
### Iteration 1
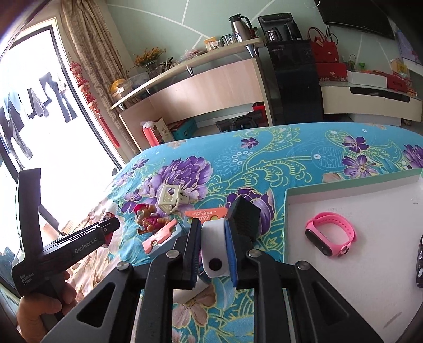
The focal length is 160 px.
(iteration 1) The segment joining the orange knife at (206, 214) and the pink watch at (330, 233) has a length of 174 millimetres.

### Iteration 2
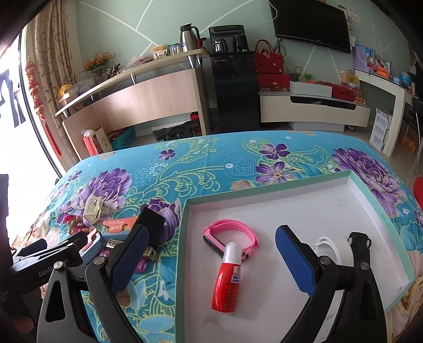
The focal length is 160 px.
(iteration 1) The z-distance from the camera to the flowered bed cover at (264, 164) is 292 millimetres.

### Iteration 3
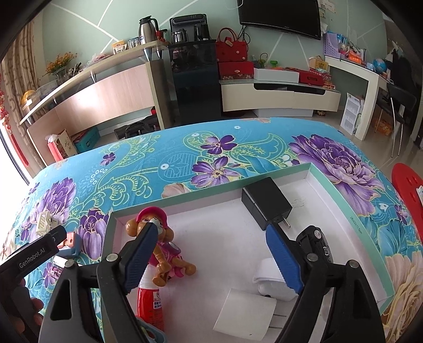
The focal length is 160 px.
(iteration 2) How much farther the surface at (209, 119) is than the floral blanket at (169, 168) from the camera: 929 millimetres.
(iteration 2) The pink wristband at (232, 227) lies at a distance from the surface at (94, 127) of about 1760 millimetres.
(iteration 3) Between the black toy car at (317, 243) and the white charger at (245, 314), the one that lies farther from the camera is the black toy car.
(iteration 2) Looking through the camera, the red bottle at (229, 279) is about 132 millimetres away.
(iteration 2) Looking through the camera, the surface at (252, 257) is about 173 millimetres away.
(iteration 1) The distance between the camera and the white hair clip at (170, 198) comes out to 288 millimetres.
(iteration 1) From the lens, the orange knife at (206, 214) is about 233 millimetres away.
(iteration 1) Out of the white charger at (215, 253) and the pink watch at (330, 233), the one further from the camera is the pink watch.
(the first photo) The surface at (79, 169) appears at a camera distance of 1274 millimetres.
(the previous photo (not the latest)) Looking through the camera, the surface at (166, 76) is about 1124 millimetres away.
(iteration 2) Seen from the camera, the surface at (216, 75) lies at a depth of 985 millimetres.
